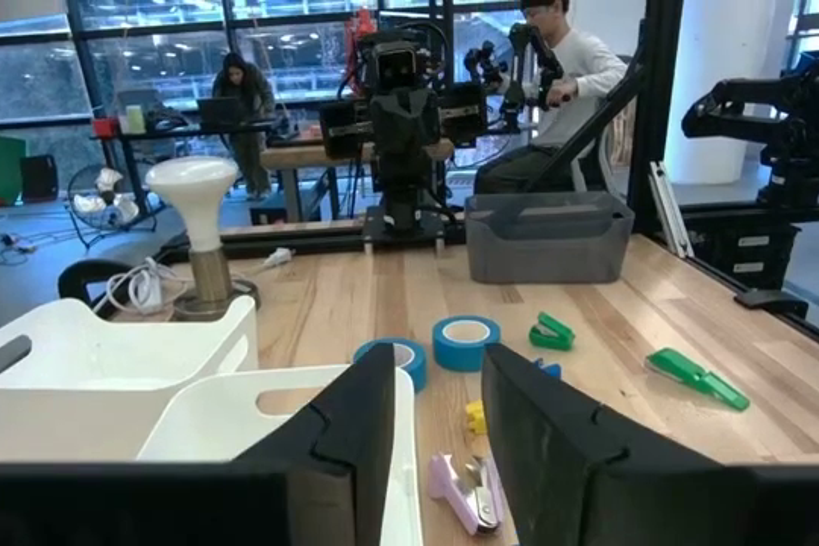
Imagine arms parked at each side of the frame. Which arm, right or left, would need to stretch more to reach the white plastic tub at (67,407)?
Right.
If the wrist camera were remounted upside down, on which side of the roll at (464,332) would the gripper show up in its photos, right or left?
Right.
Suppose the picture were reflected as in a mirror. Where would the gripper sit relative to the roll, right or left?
Right.
